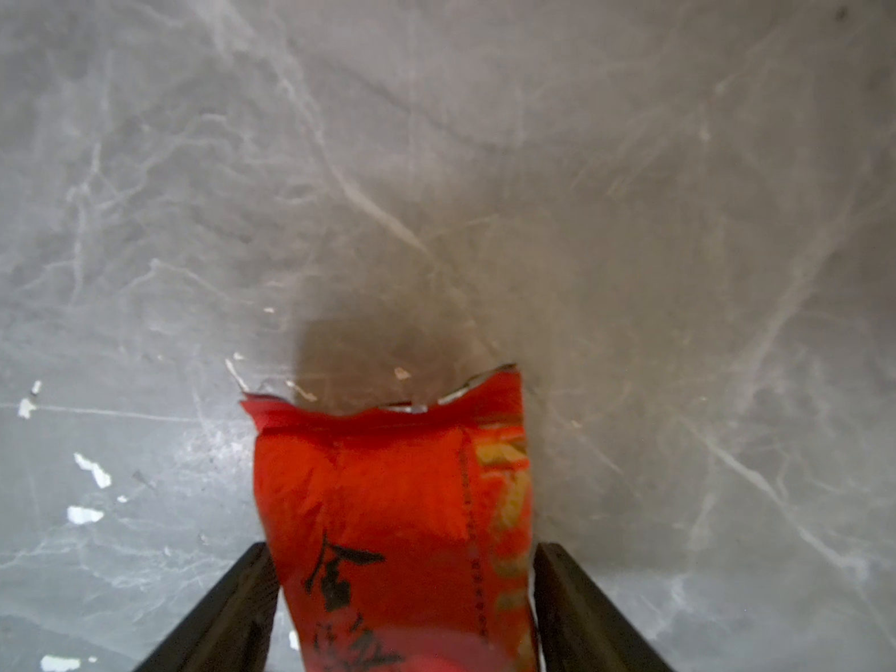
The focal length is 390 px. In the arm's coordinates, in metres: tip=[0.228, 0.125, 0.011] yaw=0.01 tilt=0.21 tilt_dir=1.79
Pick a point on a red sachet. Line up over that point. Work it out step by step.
Red sachet: pixel (393, 495)
Going straight down, the gripper lands at: (401, 564)
Gap right in the picture ≈ -0.001 m
Gap up in the picture ≈ 0.028 m
Picture right, in the arm's axes = (cos(yaw), sin(yaw)) = (cos(0.01), sin(0.01)) = (1.000, 0.010)
Picture up, in the arm's axes = (-sin(yaw), cos(yaw)) = (-0.010, 1.000)
Move = gap right × picture right + gap up × picture up = -0.001 × (1.000, 0.010) + 0.028 × (-0.010, 1.000) = (-0.001, 0.028) m
Target = tip + move = (0.228, 0.125) + (-0.001, 0.028) = (0.227, 0.153) m
Length of the move = √((-0.001)² + 0.028²) = 0.028 m
Lined up already (within 0.02 m)? 0.028 ≥ 0.02, so no
